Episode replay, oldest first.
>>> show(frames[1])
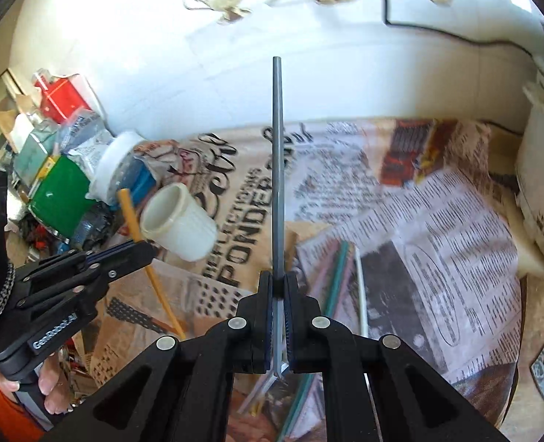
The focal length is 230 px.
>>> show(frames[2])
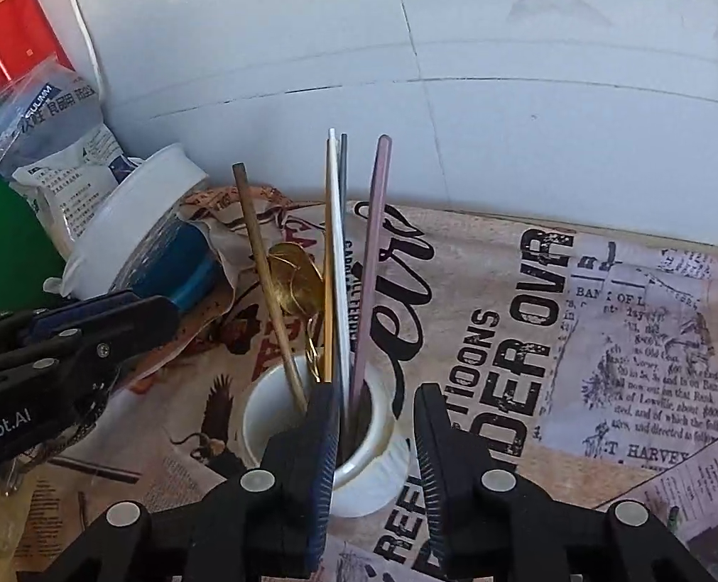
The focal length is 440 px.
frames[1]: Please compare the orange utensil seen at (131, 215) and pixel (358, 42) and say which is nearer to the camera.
The orange utensil seen at (131, 215)

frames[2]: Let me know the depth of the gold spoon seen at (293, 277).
0.248 m

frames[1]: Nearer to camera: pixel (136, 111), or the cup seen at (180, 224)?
The cup seen at (180, 224)

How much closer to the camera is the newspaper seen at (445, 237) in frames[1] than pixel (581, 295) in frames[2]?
0.122 m

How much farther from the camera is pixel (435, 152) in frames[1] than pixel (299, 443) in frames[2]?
0.196 m

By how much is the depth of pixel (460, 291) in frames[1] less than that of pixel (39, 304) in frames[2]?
0.232 m

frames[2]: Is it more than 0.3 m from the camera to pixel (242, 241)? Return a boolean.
True

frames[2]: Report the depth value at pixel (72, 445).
0.352 m

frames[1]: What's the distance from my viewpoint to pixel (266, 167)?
0.404 m

